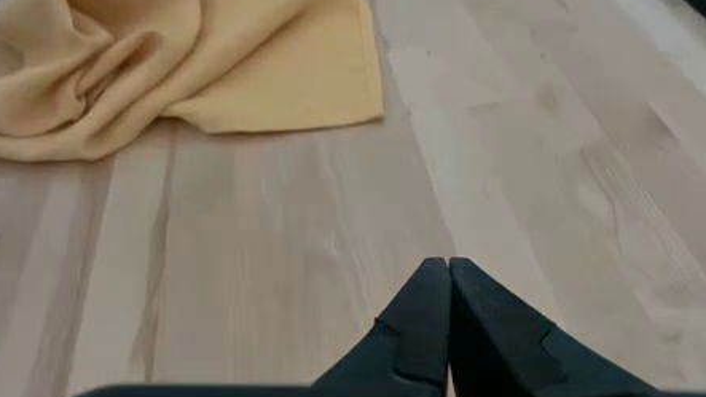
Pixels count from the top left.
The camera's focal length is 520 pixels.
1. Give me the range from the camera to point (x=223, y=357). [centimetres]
30.2 centimetres.
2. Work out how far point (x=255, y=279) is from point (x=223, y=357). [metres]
0.051 metres.
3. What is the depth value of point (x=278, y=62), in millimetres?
476 millimetres.
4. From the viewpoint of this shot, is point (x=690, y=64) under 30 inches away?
Yep.
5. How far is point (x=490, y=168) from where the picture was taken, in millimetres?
367 millimetres.
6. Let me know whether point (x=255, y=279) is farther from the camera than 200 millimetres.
Yep.
